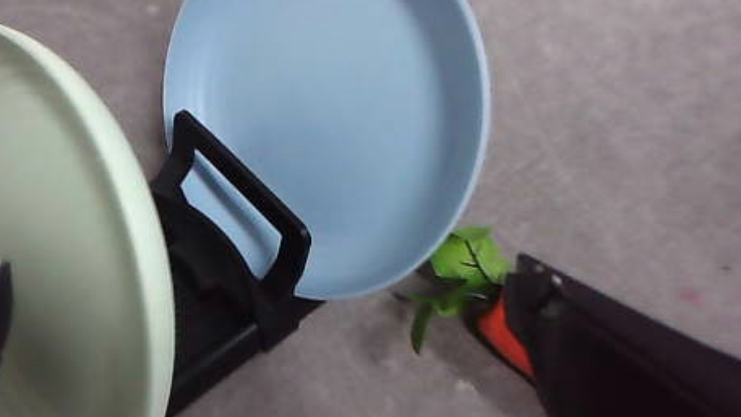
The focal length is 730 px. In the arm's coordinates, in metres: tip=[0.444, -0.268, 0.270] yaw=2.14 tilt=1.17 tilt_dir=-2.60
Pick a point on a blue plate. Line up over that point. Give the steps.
Blue plate: at (325, 51)
Spot straight below the gripper: below the picture
Error right in the picture ≈ 0.040 m
Error up in the picture ≈ 0.238 m
Picture right, in the arm's axes = (cos(yaw), sin(yaw)) = (cos(2.14), sin(2.14)) = (-0.539, 0.842)
Picture up, in the arm's axes = (-sin(yaw), cos(yaw)) = (-0.842, -0.539)
Move = error right × picture right + error up × picture up = 0.040 × (-0.539, 0.842) + 0.238 × (-0.842, -0.539) = (-0.222, -0.095) m
New position = tip + move = (0.444, -0.268) + (-0.222, -0.095) = (0.222, -0.363) m
Length of the move = √((-0.222)² + (-0.095)²) = 0.241 m
Lined up to begin with (within 0.02 m)? 0.241 ≥ 0.02, so no
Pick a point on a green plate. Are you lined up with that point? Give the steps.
Green plate: at (15, 166)
Spot straight below the gripper: below the picture
Error right in the picture ≈ -0.094 m
Error up in the picture ≈ 0.131 m
Picture right, in the arm's axes = (cos(yaw), sin(yaw)) = (cos(2.14), sin(2.14)) = (-0.539, 0.842)
Picture up, in the arm's axes = (-sin(yaw), cos(yaw)) = (-0.842, -0.539)
Move = error right × picture right + error up × picture up = -0.094 × (-0.539, 0.842) + 0.131 × (-0.842, -0.539) = (-0.060, -0.150) m
New position = tip + move = (0.444, -0.268) + (-0.060, -0.150) = (0.384, -0.418) m
Length of the move = √((-0.060)² + (-0.150)²) = 0.162 m
Lined up (within 0.02 m)? 0.162 ≥ 0.02, so no
